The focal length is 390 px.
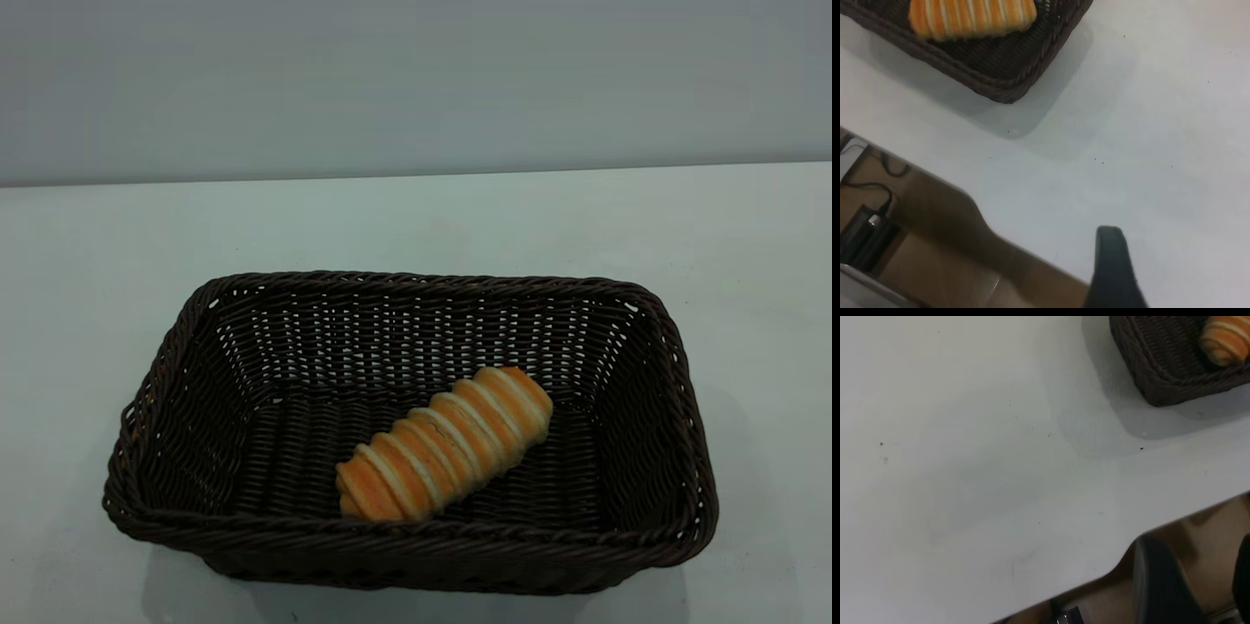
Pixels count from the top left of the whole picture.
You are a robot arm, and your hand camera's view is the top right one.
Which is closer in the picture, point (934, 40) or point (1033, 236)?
point (1033, 236)

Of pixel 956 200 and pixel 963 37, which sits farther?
pixel 956 200

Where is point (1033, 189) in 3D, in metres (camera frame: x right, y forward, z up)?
(-0.009, 0.435, -0.036)

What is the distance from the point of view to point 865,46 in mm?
500

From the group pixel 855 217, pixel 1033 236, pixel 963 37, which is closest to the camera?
pixel 1033 236

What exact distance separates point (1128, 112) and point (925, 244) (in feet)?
3.573

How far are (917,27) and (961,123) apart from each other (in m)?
0.121

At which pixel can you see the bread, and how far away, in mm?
(971, 17), 452 mm

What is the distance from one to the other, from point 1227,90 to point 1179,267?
0.751 ft

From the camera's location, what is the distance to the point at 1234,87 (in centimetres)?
48.9

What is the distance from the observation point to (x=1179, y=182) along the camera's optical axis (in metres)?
0.442

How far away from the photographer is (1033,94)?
0.480 metres

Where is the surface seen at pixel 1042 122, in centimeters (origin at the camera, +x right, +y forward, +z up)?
(0.1, 46.6, 4.1)

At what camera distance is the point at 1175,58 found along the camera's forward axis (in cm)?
50.4

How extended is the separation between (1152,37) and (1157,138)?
14.6 centimetres

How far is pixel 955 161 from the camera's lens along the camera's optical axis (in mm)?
446

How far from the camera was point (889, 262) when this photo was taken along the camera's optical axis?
134.5 centimetres

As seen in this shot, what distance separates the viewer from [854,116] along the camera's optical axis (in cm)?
46.4
